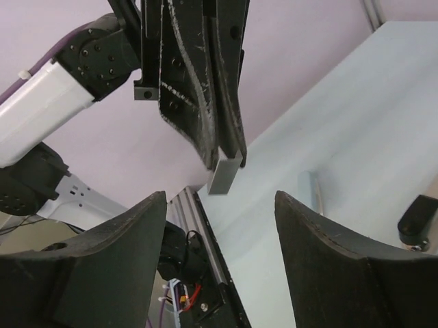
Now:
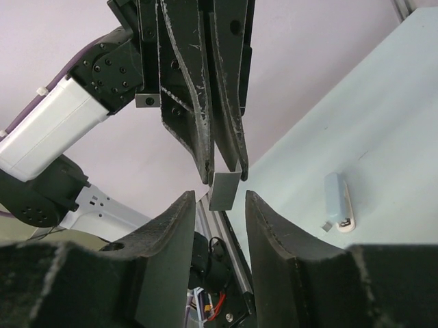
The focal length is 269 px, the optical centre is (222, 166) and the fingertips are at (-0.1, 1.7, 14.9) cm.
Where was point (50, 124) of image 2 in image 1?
[33, 108]
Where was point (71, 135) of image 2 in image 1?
[54, 121]
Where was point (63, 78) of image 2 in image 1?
[48, 62]
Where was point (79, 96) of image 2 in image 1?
[65, 81]
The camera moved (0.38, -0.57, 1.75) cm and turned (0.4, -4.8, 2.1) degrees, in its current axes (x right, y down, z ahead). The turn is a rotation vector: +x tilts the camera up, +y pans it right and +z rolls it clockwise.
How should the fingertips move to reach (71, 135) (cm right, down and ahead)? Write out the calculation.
In image 1: (54, 121)
Lens distortion: small, but the point shifts too little to triangulate reliably
Depth: about 31.6 cm
Right of the camera: about -17.9 cm
Down from the camera: about -3.6 cm
Offset = (right, down, depth) - fingertips = (-17.9, -3.6, 31.6) - (-0.1, 1.7, 14.9) = (-17.8, -5.3, 16.7) cm
Between the fingers? no
